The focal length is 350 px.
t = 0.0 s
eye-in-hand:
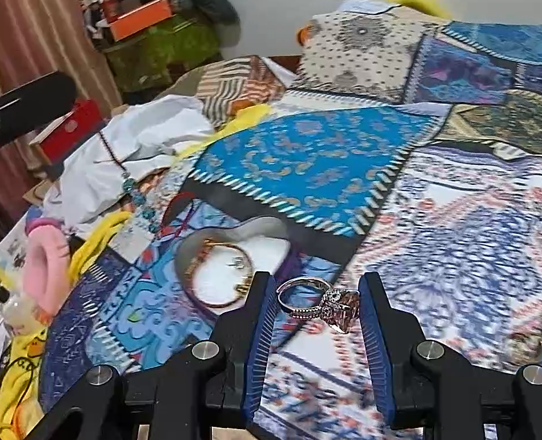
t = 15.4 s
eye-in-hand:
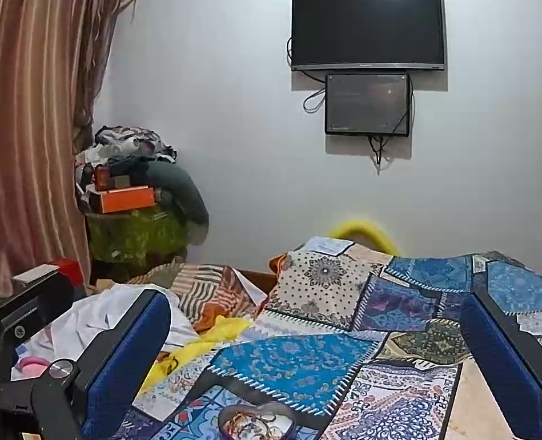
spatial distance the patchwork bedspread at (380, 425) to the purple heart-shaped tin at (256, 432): 15.5 centimeters
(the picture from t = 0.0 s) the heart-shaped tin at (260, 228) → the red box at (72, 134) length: 106.9 centimeters
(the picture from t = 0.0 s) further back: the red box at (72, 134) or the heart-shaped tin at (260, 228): The red box
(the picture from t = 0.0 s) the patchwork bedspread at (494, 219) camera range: 21.6 centimeters
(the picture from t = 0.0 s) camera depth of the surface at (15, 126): 10.1 centimeters
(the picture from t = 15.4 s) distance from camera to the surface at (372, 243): 167.4 centimeters
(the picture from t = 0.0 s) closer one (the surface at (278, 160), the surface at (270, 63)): The surface at (278, 160)
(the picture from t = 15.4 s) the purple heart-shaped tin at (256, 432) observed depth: 39.2 centimeters
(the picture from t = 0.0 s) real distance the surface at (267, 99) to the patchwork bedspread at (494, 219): 88.2 centimeters
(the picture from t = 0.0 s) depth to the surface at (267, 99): 100.3 centimeters
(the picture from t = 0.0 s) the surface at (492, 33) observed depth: 57.3 centimeters
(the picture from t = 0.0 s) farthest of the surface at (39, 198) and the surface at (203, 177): The surface at (39, 198)
